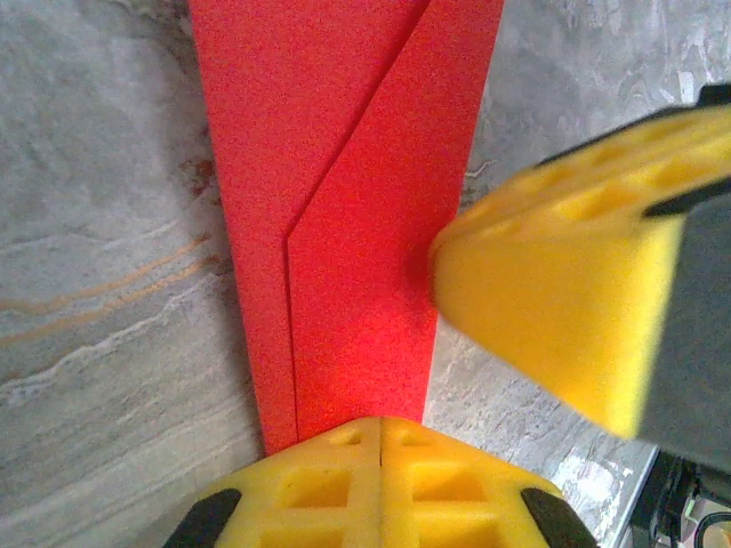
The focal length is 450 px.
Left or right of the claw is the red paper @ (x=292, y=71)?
left
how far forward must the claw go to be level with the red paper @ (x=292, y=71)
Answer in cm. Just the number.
0.6
